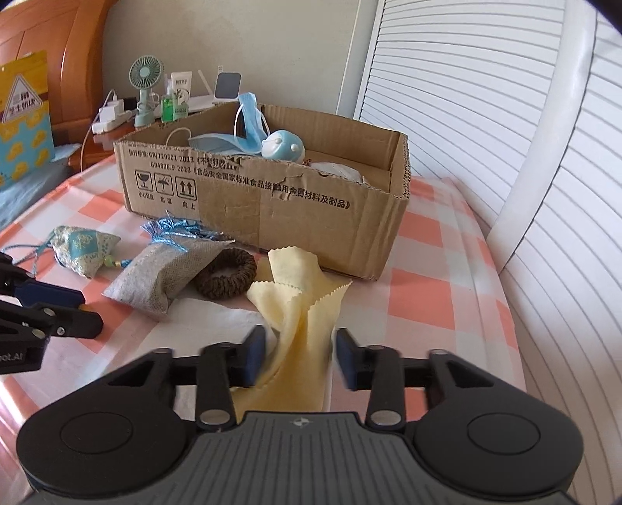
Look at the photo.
is the spot at (484, 215) more distant from the lens than the spot at (360, 253)
(A) No
(B) Yes
B

is the spot at (179, 307) more distant from the lens than the spot at (71, 178)
(A) Yes
(B) No
B

The spot at (230, 237): more than 10 centimetres from the lens or not?
(A) No
(B) Yes
B

What's the depth of the spot at (436, 196) in this frame?
(A) 37 centimetres
(B) 21 centimetres
A

What's the camera depth reading for the spot at (254, 33)?
(A) 69 centimetres
(B) 107 centimetres
(C) 44 centimetres
A

